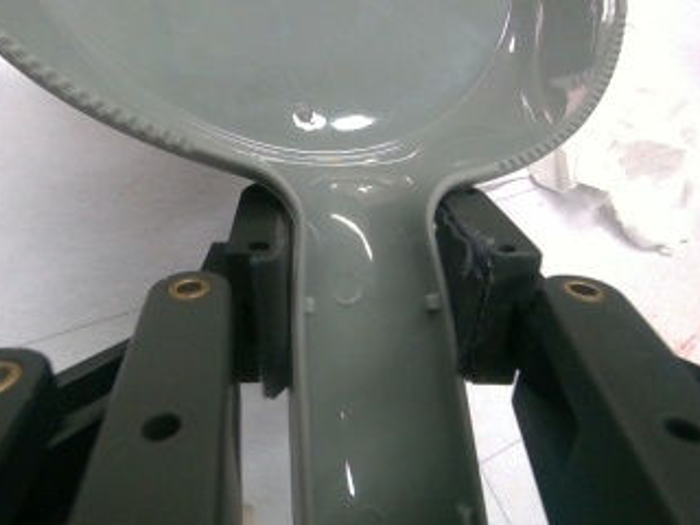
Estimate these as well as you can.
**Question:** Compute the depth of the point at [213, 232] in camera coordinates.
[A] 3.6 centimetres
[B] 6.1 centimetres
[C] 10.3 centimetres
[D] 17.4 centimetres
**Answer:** D

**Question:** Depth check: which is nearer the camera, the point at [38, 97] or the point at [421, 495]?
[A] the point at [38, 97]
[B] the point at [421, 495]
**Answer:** B

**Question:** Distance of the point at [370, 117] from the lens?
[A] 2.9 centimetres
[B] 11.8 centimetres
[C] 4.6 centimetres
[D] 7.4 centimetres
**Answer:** B

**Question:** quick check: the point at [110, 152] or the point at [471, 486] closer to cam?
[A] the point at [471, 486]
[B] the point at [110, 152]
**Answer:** A

